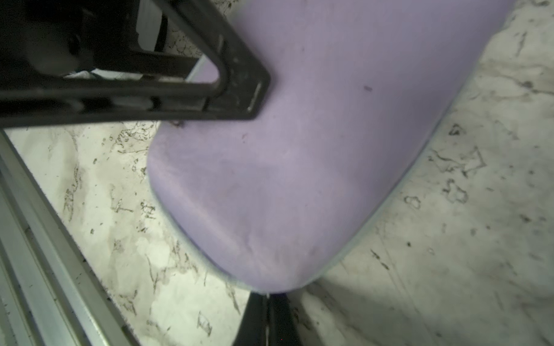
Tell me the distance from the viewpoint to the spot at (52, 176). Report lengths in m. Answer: roughly 0.170 m
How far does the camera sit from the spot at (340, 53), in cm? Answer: roughly 7.1 cm
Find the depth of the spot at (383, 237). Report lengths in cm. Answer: roughly 9.5 cm
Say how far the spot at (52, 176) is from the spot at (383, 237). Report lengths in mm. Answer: roughly 257 mm
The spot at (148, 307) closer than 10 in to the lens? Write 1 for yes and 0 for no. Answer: 1
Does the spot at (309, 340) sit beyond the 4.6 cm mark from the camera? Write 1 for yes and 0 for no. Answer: 1
